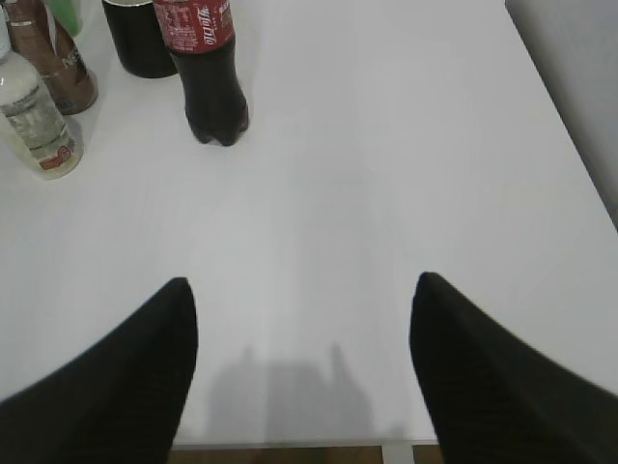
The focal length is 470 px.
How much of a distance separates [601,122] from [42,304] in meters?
0.522

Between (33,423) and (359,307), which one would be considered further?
(359,307)

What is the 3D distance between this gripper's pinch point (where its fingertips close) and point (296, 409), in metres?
0.232

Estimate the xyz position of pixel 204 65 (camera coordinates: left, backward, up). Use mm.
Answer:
(89, -397, 124)

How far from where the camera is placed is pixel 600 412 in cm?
6.5

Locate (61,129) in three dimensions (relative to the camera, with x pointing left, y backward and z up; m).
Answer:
(0.225, -0.430, 0.077)

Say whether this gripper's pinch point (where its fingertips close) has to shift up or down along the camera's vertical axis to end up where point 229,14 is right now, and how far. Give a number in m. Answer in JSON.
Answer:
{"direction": "up", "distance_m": 0.187}

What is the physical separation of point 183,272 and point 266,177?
0.118 metres

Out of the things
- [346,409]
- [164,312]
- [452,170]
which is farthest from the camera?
[452,170]

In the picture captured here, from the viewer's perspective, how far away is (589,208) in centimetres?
41.7

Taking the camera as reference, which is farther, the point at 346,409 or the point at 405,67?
the point at 405,67

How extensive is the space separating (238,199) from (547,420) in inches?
15.10

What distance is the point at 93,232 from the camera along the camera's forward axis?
0.415 metres

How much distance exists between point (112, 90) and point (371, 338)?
15.24 inches

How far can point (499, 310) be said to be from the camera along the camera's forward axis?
0.364m

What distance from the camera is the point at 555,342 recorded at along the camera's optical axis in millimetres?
349

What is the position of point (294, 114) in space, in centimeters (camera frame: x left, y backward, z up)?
(1.7, -49.4, 10.4)

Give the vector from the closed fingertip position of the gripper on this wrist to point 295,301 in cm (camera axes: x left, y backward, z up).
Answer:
(1.1, -25.2, -4.3)

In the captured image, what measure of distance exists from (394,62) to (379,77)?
0.032 metres

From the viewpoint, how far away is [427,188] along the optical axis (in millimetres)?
434

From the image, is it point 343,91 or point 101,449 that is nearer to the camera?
point 101,449

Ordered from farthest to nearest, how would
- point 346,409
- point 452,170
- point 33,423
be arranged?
1. point 452,170
2. point 346,409
3. point 33,423

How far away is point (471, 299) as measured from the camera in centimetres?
37.0

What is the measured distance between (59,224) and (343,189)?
0.254 meters

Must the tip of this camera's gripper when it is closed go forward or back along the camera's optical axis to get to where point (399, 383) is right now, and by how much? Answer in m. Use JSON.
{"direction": "forward", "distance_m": 0.214}

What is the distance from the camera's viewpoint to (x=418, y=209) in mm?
421

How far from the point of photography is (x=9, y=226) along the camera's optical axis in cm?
42.1
